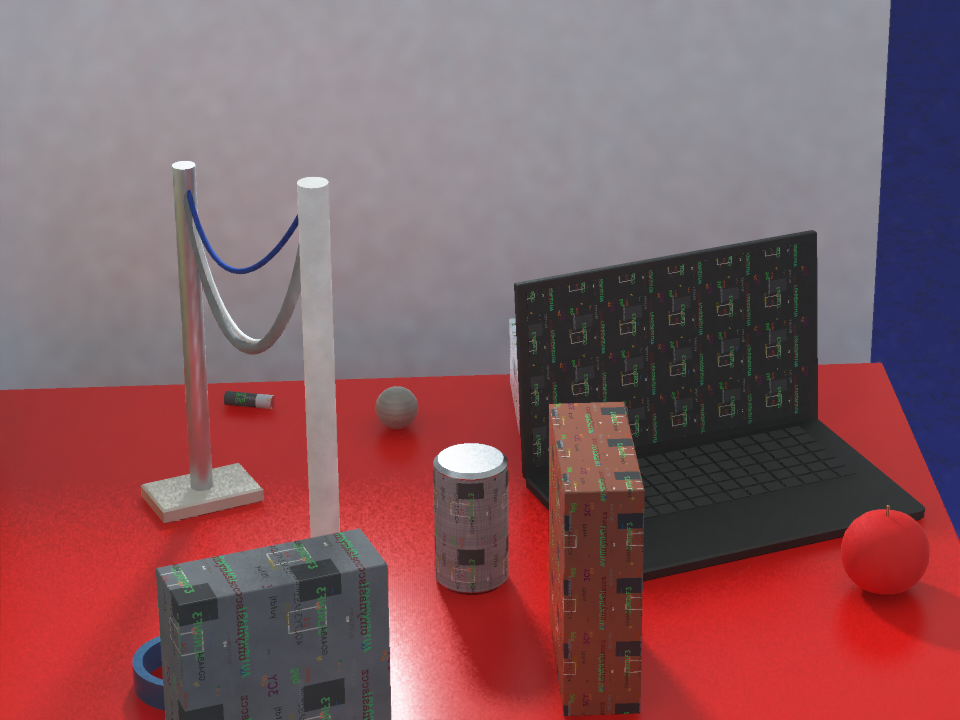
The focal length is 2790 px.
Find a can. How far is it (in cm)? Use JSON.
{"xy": [471, 518], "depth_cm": 245.1}
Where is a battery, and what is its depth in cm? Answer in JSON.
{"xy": [249, 400], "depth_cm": 283.0}
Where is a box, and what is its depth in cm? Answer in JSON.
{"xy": [595, 558], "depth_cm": 224.3}
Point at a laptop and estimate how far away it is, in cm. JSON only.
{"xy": [702, 397], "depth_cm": 271.9}
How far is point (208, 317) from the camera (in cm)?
297.9
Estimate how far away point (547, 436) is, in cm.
266.3
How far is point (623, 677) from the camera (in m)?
2.292
